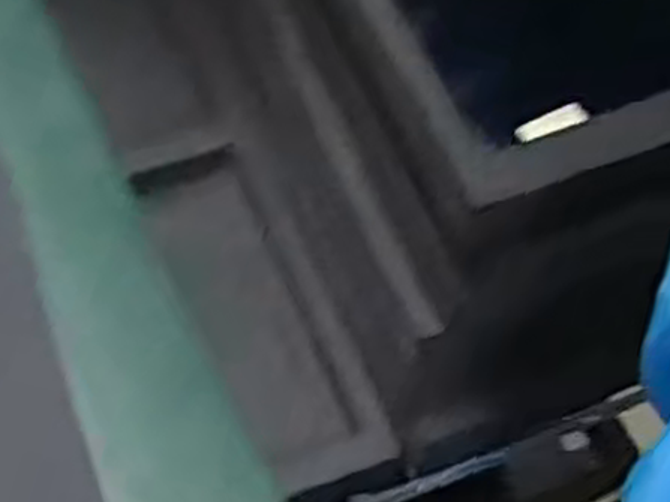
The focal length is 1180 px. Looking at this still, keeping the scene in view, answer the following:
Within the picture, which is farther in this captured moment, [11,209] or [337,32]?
[337,32]

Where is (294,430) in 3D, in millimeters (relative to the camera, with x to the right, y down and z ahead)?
(-20, 91, 591)

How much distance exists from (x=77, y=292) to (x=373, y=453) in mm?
176

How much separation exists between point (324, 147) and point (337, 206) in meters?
0.03

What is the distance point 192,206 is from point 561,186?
0.891 feet

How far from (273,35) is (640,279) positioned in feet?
0.82

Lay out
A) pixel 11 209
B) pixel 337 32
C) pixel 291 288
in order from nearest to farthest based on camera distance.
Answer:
pixel 11 209, pixel 337 32, pixel 291 288

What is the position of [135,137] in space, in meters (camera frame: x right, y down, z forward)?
(-0.114, -0.066, 0.670)

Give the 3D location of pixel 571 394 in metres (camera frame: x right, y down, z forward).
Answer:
(0.121, 0.074, 0.619)

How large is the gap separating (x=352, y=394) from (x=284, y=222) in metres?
0.10

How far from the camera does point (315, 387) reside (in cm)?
60.6

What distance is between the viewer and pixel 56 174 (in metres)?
0.54

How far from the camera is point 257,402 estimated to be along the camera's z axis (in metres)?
0.60

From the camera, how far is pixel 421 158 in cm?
46.0

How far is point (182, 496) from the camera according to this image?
1.499ft

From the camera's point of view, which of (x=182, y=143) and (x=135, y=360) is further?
(x=182, y=143)

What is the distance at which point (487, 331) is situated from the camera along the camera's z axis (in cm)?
50.6

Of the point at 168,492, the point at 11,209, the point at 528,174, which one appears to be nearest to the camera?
the point at 528,174

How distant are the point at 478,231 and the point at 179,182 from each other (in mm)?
266

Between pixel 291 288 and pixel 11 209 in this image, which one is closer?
pixel 11 209

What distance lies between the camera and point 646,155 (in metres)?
0.43

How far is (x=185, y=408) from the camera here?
488 mm

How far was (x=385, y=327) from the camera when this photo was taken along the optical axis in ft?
2.03
